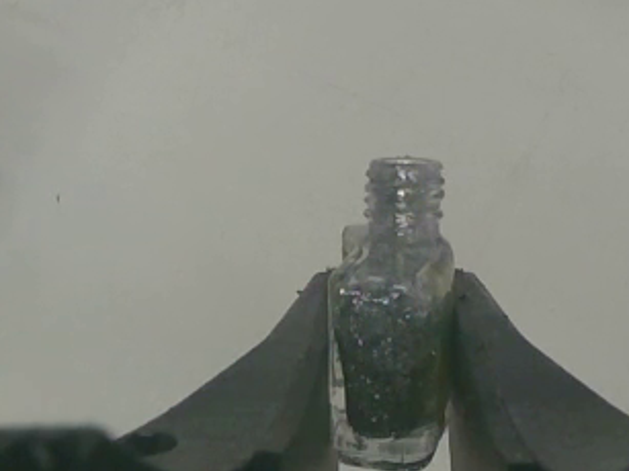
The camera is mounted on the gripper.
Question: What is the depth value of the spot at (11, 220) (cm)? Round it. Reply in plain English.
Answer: From the viewpoint of this photo, the spot at (11, 220) is 62 centimetres away.

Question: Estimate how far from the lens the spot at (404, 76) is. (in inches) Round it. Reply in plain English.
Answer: The spot at (404, 76) lies at roughly 24 inches from the camera.

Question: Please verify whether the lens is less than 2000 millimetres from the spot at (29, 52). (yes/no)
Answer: Yes.

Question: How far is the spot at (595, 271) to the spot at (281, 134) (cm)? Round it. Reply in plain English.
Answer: Straight-line distance, the spot at (595, 271) to the spot at (281, 134): 25 centimetres.

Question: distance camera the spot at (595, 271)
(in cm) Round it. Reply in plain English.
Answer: The spot at (595, 271) lies at roughly 52 centimetres from the camera.

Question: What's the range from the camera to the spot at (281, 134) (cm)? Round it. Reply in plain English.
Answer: In camera coordinates, the spot at (281, 134) has a depth of 60 centimetres.

